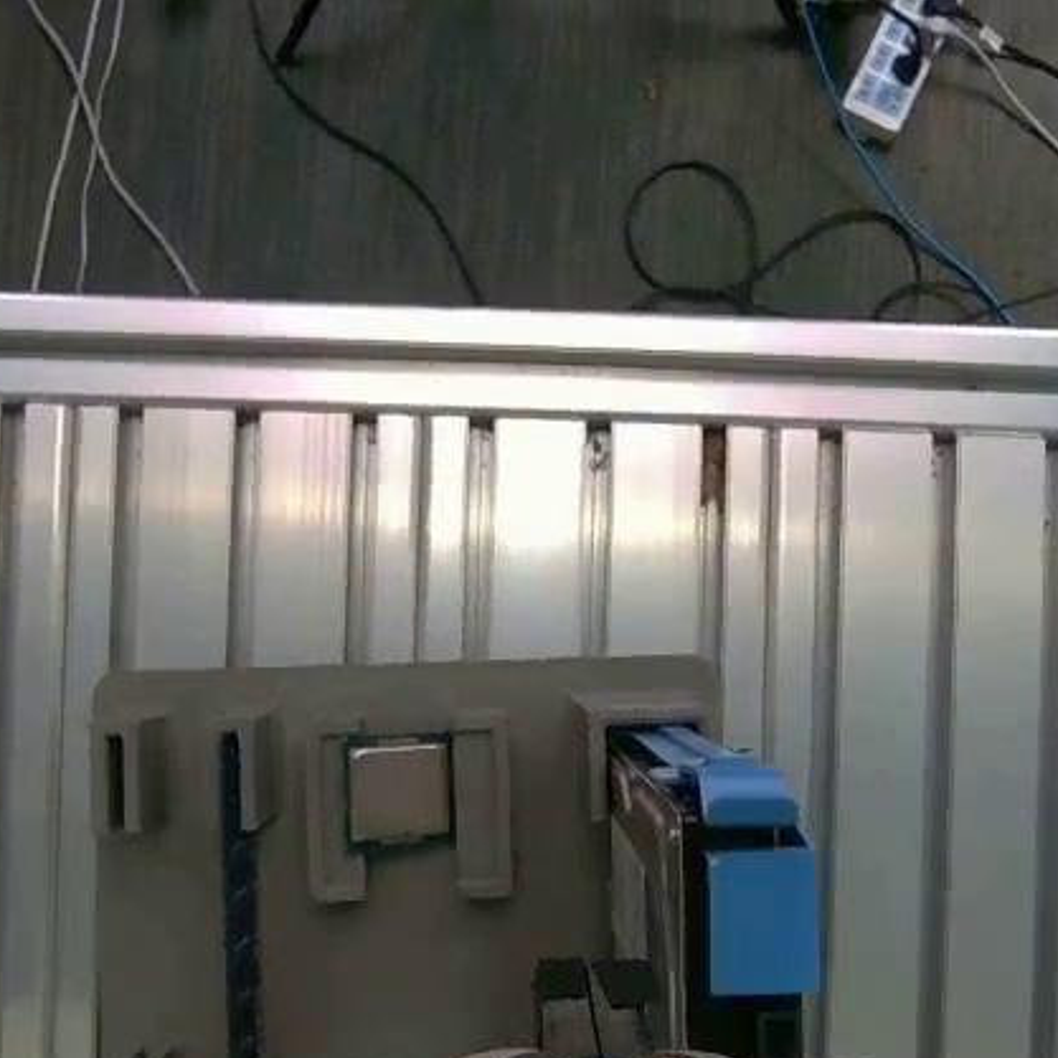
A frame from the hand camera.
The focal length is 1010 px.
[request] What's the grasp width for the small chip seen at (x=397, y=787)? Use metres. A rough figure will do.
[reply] 0.03
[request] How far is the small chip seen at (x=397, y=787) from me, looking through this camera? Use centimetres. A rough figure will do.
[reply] 32
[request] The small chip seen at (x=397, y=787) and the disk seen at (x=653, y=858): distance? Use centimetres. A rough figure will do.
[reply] 13
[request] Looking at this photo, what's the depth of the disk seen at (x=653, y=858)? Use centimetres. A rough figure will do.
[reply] 22
